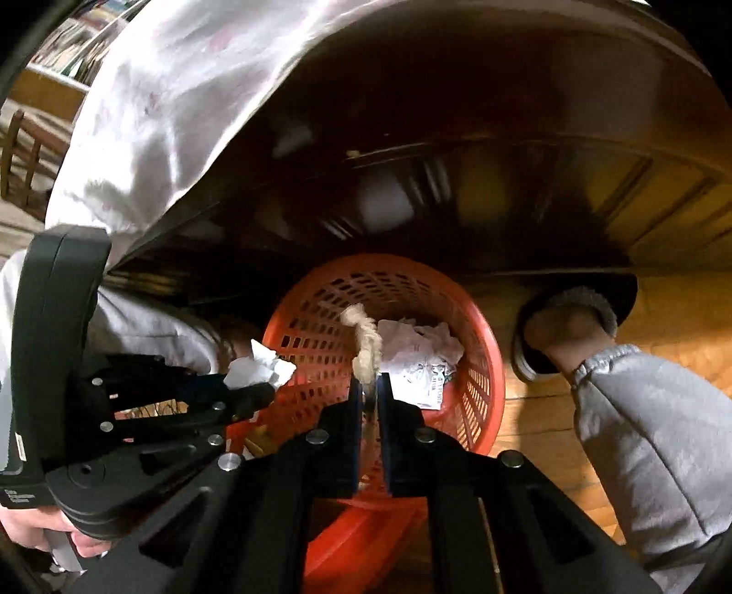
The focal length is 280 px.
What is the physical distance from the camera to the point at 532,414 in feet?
1.17

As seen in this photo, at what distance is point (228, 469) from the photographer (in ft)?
0.20

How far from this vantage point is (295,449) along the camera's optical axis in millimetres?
73

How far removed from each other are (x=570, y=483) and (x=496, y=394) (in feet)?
1.09

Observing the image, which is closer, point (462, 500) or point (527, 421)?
point (462, 500)

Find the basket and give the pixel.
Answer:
[476, 347]

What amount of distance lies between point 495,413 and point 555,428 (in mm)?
216

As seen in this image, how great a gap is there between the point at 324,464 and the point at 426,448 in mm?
29

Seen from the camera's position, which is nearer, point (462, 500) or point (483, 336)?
point (462, 500)

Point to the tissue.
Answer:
(256,368)

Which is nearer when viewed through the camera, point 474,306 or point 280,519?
point 280,519

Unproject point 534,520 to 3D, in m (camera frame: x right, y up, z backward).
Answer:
(0.038, -0.047, -0.042)

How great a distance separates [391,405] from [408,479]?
35 mm

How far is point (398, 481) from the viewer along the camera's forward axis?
0.06 m

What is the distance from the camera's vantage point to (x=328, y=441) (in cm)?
7.8

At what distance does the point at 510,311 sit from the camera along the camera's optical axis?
15.18 inches

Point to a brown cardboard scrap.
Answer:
[366, 347]

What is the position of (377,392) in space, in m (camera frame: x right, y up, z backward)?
(0.005, -0.031, -0.108)

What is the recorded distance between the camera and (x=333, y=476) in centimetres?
6.6

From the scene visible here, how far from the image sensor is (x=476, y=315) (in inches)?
9.39
